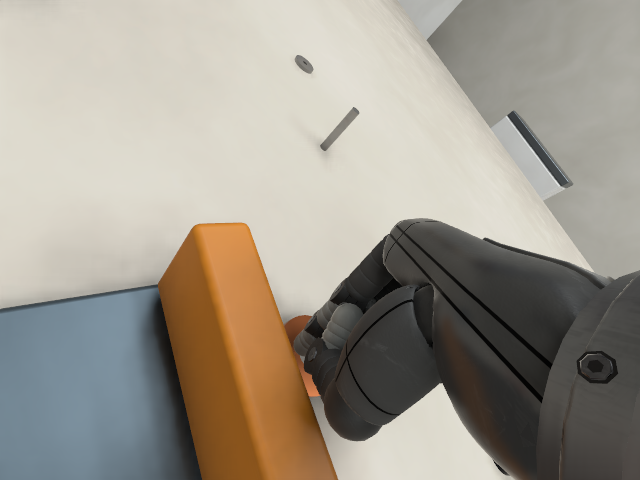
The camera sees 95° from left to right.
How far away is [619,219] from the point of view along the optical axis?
7.685 feet

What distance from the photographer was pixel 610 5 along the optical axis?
2.300m

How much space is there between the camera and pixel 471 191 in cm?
55.7

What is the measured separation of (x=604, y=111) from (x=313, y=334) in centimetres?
336.0

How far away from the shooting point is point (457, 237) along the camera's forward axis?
86mm

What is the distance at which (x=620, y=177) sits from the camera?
91.47 inches

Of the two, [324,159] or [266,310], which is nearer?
[266,310]

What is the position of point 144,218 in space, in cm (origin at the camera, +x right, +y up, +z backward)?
(-9.1, 1.1, -15.4)

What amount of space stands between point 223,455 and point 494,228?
0.562 m

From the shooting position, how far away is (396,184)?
1.201ft

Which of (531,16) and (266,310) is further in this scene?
(531,16)

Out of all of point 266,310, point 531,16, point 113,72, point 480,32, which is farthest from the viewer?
point 480,32

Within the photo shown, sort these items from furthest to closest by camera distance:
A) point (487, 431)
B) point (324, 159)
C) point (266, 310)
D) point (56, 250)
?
point (324, 159), point (56, 250), point (266, 310), point (487, 431)

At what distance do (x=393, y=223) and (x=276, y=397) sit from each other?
0.251 metres

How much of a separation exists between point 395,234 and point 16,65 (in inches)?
8.23

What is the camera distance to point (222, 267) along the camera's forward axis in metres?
0.097

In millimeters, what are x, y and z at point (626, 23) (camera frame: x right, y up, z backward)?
(2331, 1646, -2247)

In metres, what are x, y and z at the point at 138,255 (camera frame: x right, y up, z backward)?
(-0.088, -0.008, -0.143)

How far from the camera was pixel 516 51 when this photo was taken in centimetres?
274.9

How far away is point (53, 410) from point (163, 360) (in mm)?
34

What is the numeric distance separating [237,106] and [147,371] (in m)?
0.211

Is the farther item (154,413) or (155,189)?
(155,189)

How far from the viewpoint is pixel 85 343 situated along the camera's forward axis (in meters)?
0.109
